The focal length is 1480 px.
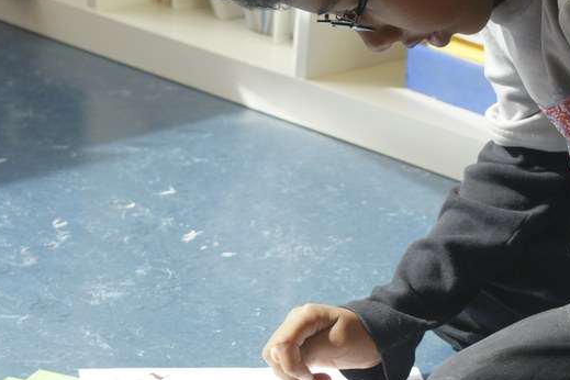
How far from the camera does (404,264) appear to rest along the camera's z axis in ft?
4.22

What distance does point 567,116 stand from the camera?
1041 mm

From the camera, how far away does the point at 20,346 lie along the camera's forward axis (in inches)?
51.1

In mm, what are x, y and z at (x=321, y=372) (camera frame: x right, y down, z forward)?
(30, 152, 1240)

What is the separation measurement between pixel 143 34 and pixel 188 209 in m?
0.51

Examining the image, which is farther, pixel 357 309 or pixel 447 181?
pixel 447 181

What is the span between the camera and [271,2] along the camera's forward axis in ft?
3.41

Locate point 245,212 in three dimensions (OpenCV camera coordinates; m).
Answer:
(-0.04, 0.02, 1.61)

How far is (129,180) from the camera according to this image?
65.7 inches

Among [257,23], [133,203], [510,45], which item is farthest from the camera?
[257,23]

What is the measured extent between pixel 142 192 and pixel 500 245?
0.50 m

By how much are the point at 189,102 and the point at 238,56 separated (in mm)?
90

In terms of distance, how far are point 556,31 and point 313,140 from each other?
87 centimetres

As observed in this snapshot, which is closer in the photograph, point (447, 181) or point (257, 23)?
point (447, 181)

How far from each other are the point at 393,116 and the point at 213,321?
1.67 ft

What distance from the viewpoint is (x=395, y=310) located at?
49.0 inches

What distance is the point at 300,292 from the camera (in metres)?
1.44

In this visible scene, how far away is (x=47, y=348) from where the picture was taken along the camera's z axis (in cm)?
130

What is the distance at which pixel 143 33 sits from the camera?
2047 mm

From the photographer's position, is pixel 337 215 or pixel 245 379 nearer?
pixel 245 379

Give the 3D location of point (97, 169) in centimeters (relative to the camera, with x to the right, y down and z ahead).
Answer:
(-22, -2, 170)

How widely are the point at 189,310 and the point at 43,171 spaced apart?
1.22 feet

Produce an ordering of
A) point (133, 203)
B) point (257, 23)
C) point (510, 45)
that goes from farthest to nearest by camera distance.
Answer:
1. point (257, 23)
2. point (133, 203)
3. point (510, 45)
